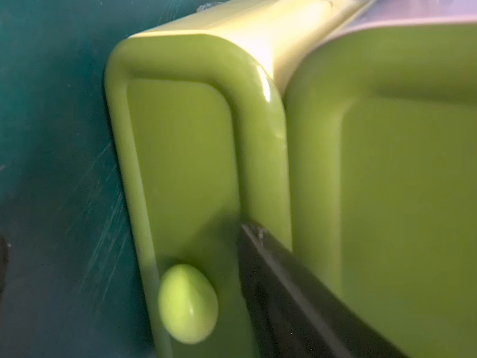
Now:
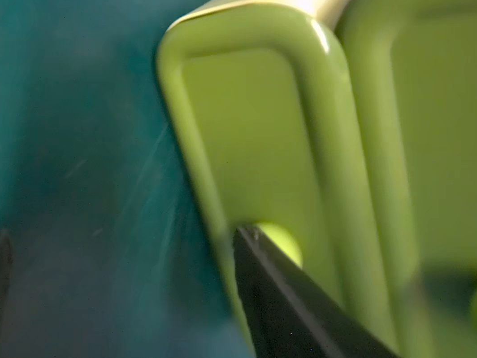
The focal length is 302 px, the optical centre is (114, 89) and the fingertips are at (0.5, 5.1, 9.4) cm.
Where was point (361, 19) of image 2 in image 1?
[315, 76]
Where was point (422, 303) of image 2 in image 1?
out of view
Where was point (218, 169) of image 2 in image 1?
[151, 199]
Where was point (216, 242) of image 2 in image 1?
[144, 271]
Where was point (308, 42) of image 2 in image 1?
[248, 88]
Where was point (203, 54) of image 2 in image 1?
[148, 77]
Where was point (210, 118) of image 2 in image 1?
[148, 145]
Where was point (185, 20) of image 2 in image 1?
[136, 38]
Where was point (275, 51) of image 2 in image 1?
[216, 90]
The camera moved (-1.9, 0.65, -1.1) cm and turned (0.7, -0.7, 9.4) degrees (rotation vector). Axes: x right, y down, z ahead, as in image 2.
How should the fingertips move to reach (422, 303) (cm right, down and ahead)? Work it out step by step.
Match in image 1: out of view, so can't triangulate
Estimated depth ≈ 11.2 cm
Right of the camera ≈ 11.5 cm
Down from the camera ≈ 7.5 cm
From the fingertips = (right, down, depth) − fingertips = (11.5, 7.5, 11.2) − (0.5, 5.1, 9.4) = (11.0, 2.4, 1.8) cm
If I closed now, would that point be between the fingertips? no
